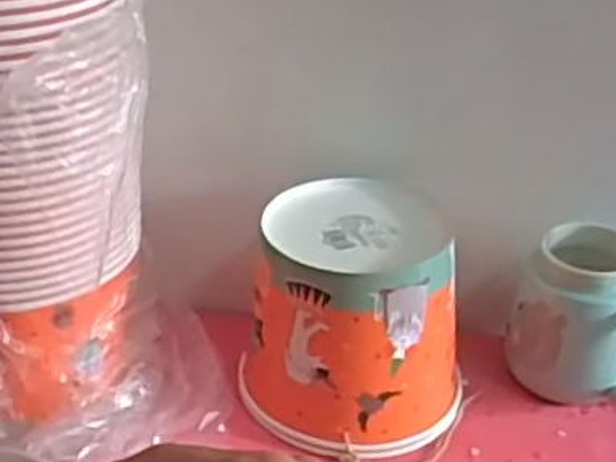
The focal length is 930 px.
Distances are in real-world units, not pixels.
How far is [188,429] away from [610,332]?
298mm

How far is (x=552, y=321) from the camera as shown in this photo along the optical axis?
666mm

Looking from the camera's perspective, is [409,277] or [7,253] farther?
[409,277]

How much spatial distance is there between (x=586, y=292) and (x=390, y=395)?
0.499 ft

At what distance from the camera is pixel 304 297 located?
616 millimetres

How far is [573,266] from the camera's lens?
664 millimetres

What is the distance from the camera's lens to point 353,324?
606mm

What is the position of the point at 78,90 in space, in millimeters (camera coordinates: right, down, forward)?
(-127, -77, 508)

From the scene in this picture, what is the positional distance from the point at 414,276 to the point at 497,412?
0.156 meters

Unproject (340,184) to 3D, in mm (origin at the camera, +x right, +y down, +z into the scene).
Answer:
(23, -33, 690)

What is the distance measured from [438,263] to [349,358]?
0.279 ft

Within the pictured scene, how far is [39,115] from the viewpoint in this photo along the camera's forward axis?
1.627 feet

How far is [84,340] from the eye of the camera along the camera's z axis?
23.86 inches

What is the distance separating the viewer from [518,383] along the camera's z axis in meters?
0.721

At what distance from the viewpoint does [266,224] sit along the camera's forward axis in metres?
0.644

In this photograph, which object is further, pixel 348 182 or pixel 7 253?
pixel 348 182

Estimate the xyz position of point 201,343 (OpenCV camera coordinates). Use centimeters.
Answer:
(-7.9, 8.4, 68.4)

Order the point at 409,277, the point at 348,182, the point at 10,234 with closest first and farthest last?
1. the point at 10,234
2. the point at 409,277
3. the point at 348,182

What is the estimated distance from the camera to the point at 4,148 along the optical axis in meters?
0.502

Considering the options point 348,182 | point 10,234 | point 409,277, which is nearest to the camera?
point 10,234

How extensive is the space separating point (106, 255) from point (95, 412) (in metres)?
0.119

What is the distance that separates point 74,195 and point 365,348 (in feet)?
0.700
